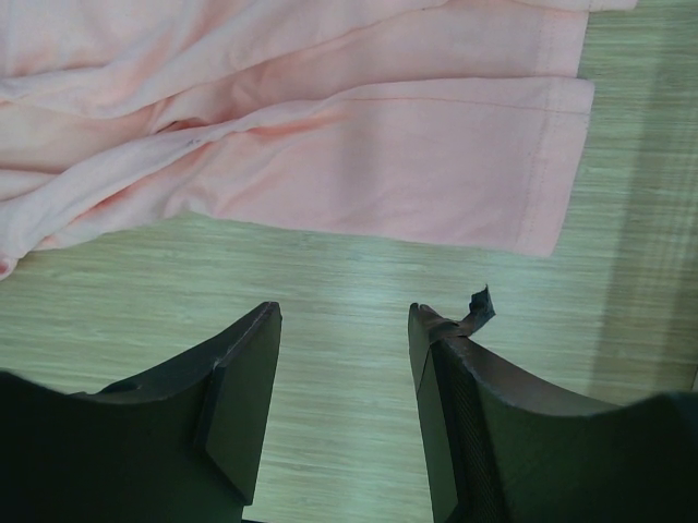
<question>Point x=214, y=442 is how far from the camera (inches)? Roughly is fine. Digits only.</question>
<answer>3</answer>
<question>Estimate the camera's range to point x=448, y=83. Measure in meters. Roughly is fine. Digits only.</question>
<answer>0.25</answer>
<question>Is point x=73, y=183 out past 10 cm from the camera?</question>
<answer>yes</answer>
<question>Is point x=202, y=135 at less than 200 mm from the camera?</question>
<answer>no</answer>
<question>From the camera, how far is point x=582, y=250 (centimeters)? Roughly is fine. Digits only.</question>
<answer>27</answer>
